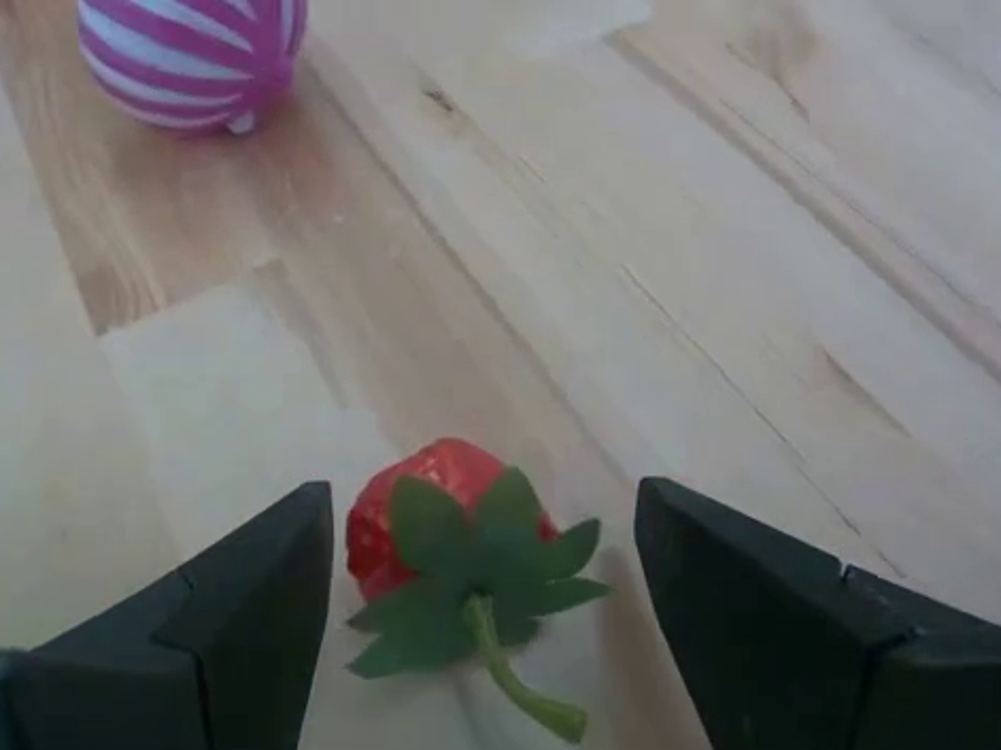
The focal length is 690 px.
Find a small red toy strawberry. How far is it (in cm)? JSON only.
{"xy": [430, 521], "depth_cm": 10.3}
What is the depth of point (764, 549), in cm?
7.8
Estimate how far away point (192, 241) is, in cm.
16.3
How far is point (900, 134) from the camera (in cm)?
17.2
